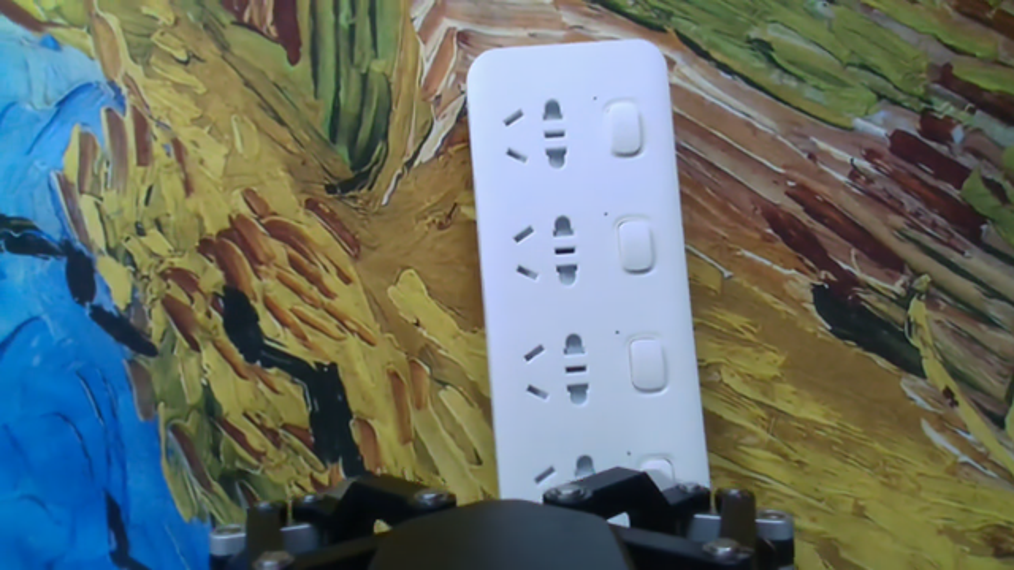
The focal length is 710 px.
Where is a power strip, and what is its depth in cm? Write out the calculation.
Pixel: (579, 254)
Edge pixels: (482, 277), (685, 260)
Size in pixels = sqrt((685 - 482)**2 + (277 - 260)**2) = 204 px
Real size ~ 7.2 cm
Distance from the camera = focal length * real size / size in pixels = 710 * 7.2 / 204 = 25.1 cm
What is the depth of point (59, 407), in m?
0.269
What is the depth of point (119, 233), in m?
0.274
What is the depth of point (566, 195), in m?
0.253
